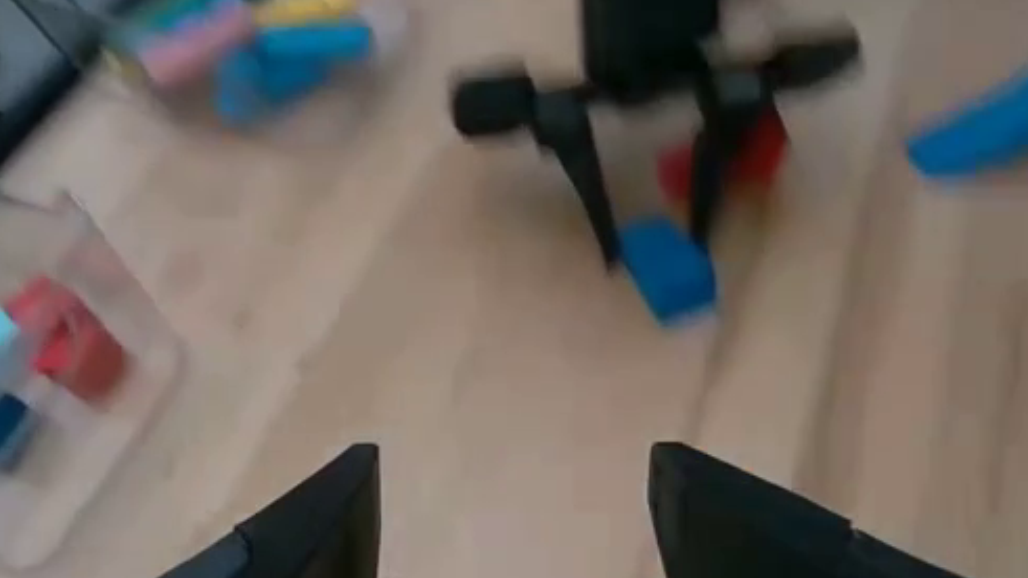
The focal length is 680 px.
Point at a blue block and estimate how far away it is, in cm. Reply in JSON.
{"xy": [995, 132], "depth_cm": 34.5}
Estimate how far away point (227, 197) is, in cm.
43.1
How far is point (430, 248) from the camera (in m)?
0.387
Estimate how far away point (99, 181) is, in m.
0.458
